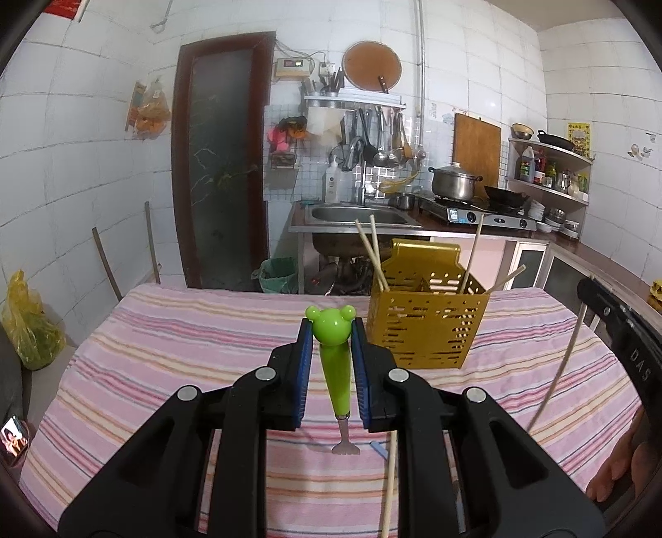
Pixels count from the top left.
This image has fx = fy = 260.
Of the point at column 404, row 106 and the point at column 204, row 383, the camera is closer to the point at column 204, row 383.
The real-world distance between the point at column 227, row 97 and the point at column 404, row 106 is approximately 1.1 m.
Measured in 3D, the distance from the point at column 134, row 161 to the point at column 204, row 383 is 1.6 m.
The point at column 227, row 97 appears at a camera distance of 1.2 m.
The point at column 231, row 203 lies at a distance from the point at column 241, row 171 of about 0.2 m.
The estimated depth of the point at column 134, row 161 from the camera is 1.2 m.
